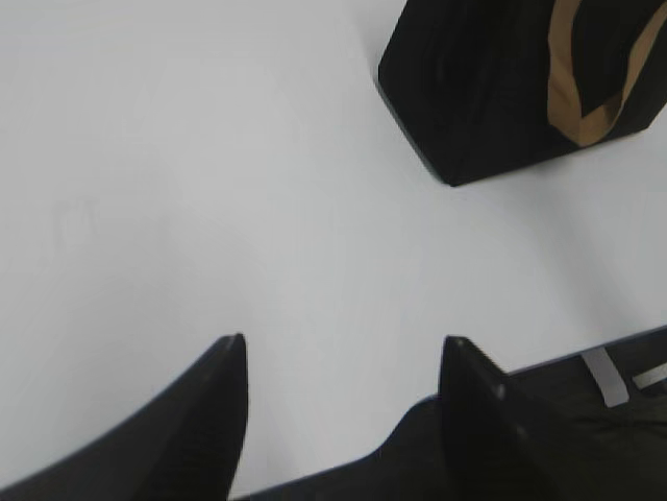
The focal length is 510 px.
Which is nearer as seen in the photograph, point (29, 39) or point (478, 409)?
point (478, 409)

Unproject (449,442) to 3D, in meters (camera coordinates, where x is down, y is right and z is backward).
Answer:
(0.044, 0.024, -0.109)

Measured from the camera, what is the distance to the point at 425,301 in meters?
0.38

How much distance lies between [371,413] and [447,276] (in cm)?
12.0

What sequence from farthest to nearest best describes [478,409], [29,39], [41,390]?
[29,39], [41,390], [478,409]

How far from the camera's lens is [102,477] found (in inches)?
2.58

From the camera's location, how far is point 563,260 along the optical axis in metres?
0.41

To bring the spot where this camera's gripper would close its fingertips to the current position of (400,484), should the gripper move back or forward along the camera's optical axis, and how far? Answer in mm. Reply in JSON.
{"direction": "forward", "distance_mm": 195}

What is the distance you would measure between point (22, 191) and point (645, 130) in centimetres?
55.3

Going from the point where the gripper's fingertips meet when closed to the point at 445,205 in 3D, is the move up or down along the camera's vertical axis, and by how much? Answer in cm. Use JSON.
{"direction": "up", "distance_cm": 5.9}

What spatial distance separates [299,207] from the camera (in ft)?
1.34

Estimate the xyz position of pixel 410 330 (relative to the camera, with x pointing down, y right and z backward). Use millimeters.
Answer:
(67, 53, -366)

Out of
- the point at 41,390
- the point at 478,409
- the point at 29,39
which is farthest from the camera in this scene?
the point at 29,39

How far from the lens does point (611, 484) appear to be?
0.216 feet

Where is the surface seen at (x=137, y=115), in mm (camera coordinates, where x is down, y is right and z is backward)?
(-104, -172, -443)

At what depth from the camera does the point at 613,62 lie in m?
0.35

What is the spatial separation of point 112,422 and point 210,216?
0.16m

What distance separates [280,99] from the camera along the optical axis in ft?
1.56

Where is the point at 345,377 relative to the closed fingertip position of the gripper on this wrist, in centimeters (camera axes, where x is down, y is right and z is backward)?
(6.1, 0.4, -21.9)

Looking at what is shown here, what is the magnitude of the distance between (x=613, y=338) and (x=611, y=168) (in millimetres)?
170

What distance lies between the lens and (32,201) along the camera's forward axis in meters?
0.38

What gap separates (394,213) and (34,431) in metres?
0.28

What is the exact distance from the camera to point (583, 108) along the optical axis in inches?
15.01

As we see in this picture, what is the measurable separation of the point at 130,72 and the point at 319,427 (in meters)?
0.36

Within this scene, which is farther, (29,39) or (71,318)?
(29,39)

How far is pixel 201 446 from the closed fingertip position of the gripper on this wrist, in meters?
0.04
